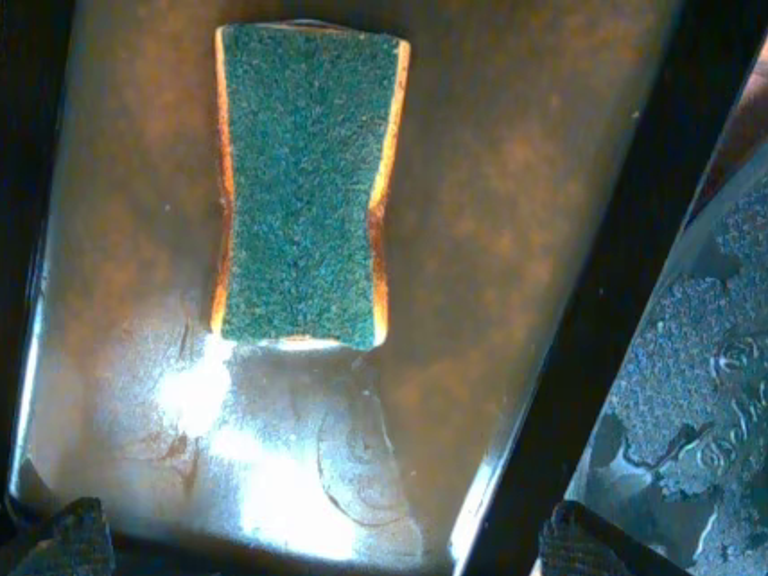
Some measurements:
[INFO] the sponge at (309, 74) lateral offset from the fingertips: 0.4 centimetres left.
[INFO] the sponge at (309, 74) offset from fingertips along pointing direction: 9.4 centimetres.
[INFO] the sponge at (309, 74) up/down from approach axis (gripper frame): 6.4 centimetres up.
